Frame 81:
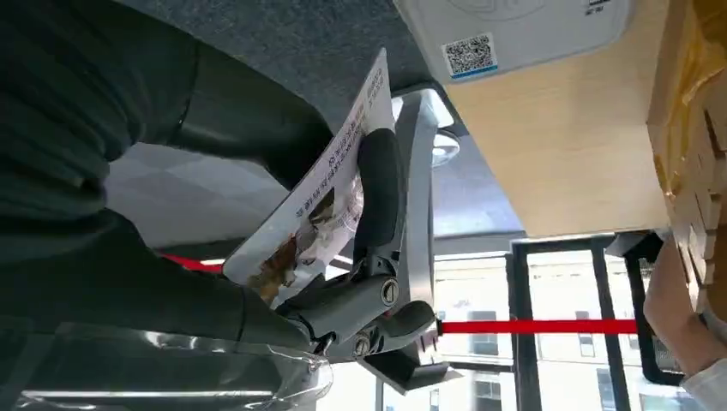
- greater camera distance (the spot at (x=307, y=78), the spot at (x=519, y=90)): the spot at (x=307, y=78)
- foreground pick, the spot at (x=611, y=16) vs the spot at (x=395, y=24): the spot at (x=611, y=16)
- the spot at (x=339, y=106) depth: 1523 mm
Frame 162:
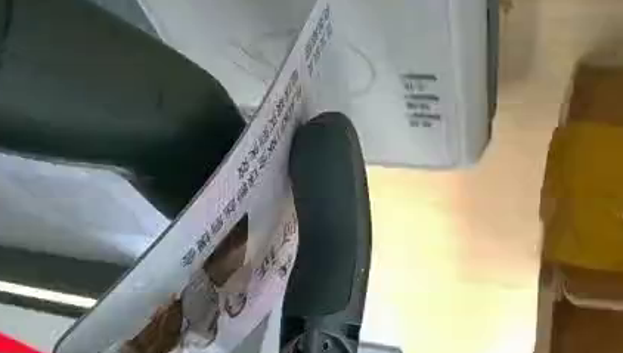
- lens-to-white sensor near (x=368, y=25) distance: 151 mm
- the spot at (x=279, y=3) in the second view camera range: 152 mm
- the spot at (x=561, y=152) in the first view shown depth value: 316 mm
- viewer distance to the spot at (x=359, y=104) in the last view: 178 mm
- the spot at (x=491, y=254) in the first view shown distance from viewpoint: 3127 mm
